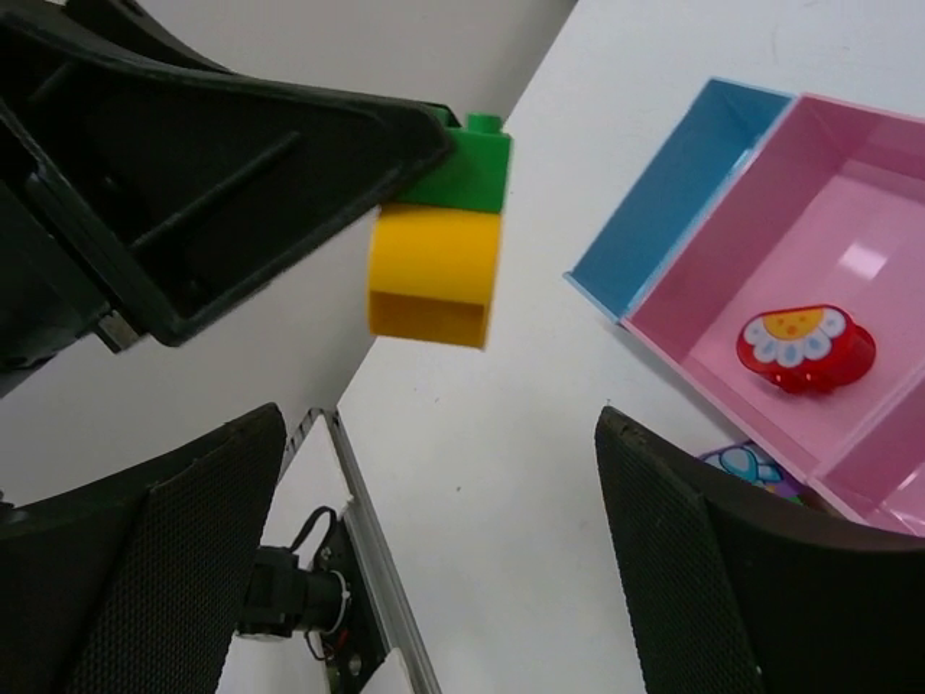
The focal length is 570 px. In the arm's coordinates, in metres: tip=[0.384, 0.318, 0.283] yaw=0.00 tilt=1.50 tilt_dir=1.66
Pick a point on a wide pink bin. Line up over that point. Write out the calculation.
Wide pink bin: at (820, 220)
Spot straight below the gripper: (836, 566)
Offset right in the picture ≈ 0.058 m, after correcting for the viewing angle (in raw pixels, the point is left of the landing spot)
Offset up in the picture ≈ 0.203 m
Picture right, in the arm's axes = (cos(yaw), sin(yaw)) = (cos(0.00), sin(0.00)) = (1.000, 0.000)
Picture up, in the arm's axes = (-sin(yaw), cos(yaw)) = (0.000, 1.000)
Move = offset right · picture right + offset up · picture up = 0.058 · (1.000, 0.000) + 0.203 · (0.000, 1.000) = (0.058, 0.203) m
Goal = tip + move = (0.384, 0.318) + (0.058, 0.203) = (0.442, 0.521) m
Length of the move = √(0.058² + 0.203²) = 0.211 m
Already lined up (within 0.02 m)? 0.211 ≥ 0.02, so no
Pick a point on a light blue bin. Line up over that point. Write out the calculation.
Light blue bin: at (691, 172)
Spot straight below the gripper: (836, 566)
Offset right in the picture ≈ 0.002 m
Offset up in the picture ≈ 0.272 m
Picture right, in the arm's axes = (cos(yaw), sin(yaw)) = (cos(0.00), sin(0.00)) = (1.000, 0.000)
Picture up, in the arm's axes = (-sin(yaw), cos(yaw)) = (0.000, 1.000)
Move = offset right · picture right + offset up · picture up = 0.002 · (1.000, 0.000) + 0.272 · (0.000, 1.000) = (0.002, 0.272) m
Goal = tip + move = (0.384, 0.318) + (0.002, 0.272) = (0.386, 0.590) m
Length of the move = √(0.002² + 0.272²) = 0.272 m
Already lined up (within 0.02 m)? 0.272 ≥ 0.02, so no
